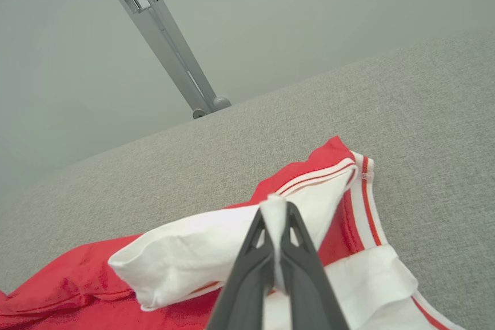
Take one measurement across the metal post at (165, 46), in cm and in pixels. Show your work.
Physical span ≈ 7.4 cm
Edge pixels: (154, 54), (183, 36)
Span in the image = √((183 − 154)² + (54 − 36)²) = 34 px
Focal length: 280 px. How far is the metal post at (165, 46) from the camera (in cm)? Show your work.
Distance from the camera = focal length × physical span ÷ span in the image = 280 × 7.4 ÷ 34 = 60.9 cm
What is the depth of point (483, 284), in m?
0.15
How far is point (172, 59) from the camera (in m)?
0.61
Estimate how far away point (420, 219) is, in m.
0.18
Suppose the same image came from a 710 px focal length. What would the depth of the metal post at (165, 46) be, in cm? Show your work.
Distance from the camera = focal length × physical span ÷ span in the image = 710 × 7.4 ÷ 34 = 154.5 cm
